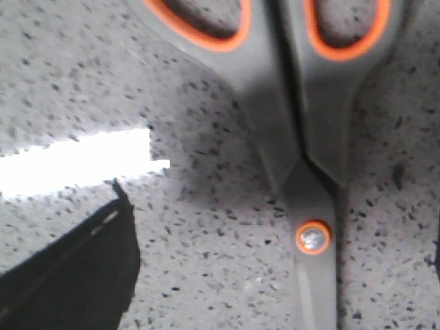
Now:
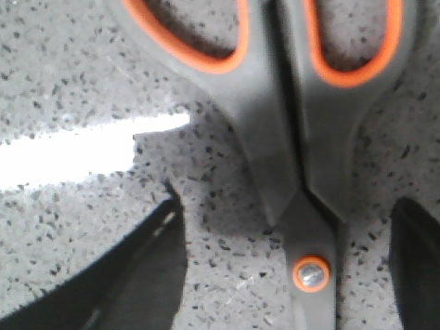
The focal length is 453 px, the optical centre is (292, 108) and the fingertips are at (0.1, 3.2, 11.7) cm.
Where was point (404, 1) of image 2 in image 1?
out of view
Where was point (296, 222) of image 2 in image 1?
[298, 189]
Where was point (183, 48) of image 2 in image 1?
[190, 29]
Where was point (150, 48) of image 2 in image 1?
[160, 30]
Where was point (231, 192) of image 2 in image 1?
[237, 165]
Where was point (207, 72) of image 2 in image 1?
[212, 50]
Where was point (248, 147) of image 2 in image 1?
[251, 120]
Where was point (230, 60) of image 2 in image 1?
[233, 39]
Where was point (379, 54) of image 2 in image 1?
[370, 30]
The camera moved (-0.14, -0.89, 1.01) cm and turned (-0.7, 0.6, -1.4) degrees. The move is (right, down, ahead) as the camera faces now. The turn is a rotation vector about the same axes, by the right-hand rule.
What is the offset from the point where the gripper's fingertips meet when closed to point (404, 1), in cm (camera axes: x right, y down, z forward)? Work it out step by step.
Match in image 1: out of view, so can't triangulate
Estimated depth ≈ 11.3 cm
Right of the camera = (x − centre x) × depth ÷ focal length = (404 − 292) × 11.3 ÷ 453 = 2.8 cm
Down from the camera = (y − centre y) × depth ÷ focal length = (1 − 108) × 11.3 ÷ 453 = -2.7 cm
From the fingertips = (right, down, depth) − fingertips = (2.8, -2.7, 11.3) − (0.1, 3.2, 11.7) = (2.7, -5.9, -0.4) cm
Would the fingertips close on that exact spot? no
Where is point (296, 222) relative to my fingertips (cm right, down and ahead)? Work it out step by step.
Match in image 1: (298, 189)
Lens distortion: small
With the camera's turn undone = (298, 189) rotated by (0.7, -0.6, 1.4) degrees = (291, 183)
Parallax in y = 183 − 222 = -39 px
Pixels from centre = 183 − 108 = 75 px
Depth = (focal length × move down − pixels from centre × move ahead) ÷ parallax = (453 × (-0.89) − 75 × 1.01) ÷ (-39) = (-403.17 − 75.75) ÷ (-39) = -478.92 ÷ (-39) = 12.3 cm
Right of the camera = (x − centre x) × depth ÷ focal length = (296 − 292) × 12.3 ÷ 453 = 0.1 cm
Down from the camera = (y − centre y) × depth ÷ focal length = (222 − 108) × 12.3 ÷ 453 = 3.1 cm
From the fingertips = (right, down, depth) − fingertips = (0.1, 3.1, 12.3) − (0.1, 3.2, 11.7) = (0.0, -0.1, 0.6) cm
Would the fingertips close on that exact spot? maybe
